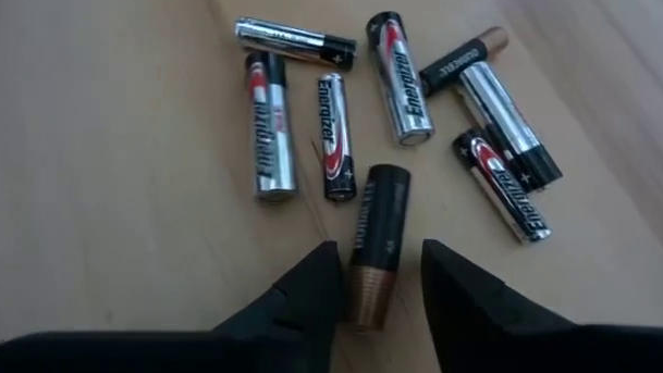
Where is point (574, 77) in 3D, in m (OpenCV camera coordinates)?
(0.099, -0.044, 0.142)

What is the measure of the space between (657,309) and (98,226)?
7.07 inches

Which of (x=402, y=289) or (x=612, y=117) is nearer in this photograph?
(x=402, y=289)

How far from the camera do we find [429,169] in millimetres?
122

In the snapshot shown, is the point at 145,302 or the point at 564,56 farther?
the point at 564,56

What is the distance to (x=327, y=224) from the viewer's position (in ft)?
0.366

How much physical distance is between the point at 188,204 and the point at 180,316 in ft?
0.106

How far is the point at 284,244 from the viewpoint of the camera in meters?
0.108

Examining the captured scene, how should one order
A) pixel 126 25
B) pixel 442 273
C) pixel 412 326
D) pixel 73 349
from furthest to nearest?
1. pixel 126 25
2. pixel 412 326
3. pixel 442 273
4. pixel 73 349

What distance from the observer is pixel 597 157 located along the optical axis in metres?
0.132

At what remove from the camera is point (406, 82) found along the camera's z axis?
117 mm

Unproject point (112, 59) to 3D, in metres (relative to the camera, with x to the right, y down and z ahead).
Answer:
(-0.074, -0.043, 0.120)

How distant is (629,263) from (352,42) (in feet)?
0.403

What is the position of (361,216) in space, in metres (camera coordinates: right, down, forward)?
(0.009, 0.009, 0.107)

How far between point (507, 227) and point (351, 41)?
83 mm

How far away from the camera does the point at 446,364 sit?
0.081 m

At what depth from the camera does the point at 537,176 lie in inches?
4.49

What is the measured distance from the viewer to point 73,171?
0.353 feet

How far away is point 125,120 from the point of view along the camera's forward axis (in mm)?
115

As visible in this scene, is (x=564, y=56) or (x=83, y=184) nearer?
(x=83, y=184)

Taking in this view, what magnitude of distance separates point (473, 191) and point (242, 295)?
82 millimetres

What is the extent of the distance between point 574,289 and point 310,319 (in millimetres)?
98

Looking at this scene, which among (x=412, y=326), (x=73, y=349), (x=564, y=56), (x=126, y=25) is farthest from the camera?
(x=564, y=56)
